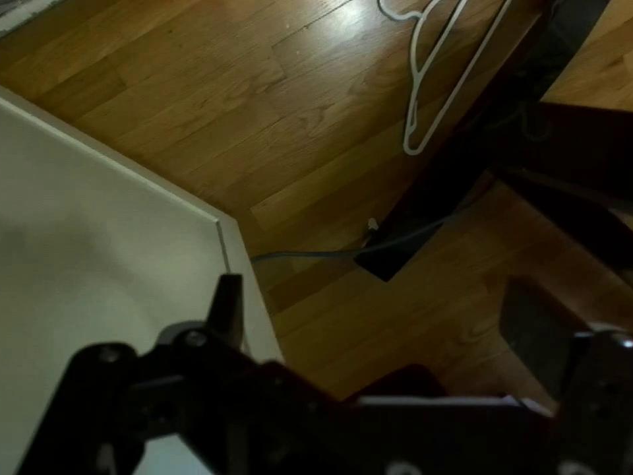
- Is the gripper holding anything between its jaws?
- The gripper doesn't appear to be holding anything between its jaws.
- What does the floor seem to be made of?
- The floor seems to be made of wooden boards.
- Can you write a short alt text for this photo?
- A gripper's view of a dim room, with a pale panel on the left and a white hanger near a dark piece of furniture.
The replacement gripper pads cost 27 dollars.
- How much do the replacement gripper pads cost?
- They cost 27 dollars.
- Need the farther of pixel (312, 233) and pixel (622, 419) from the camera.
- pixel (312, 233)
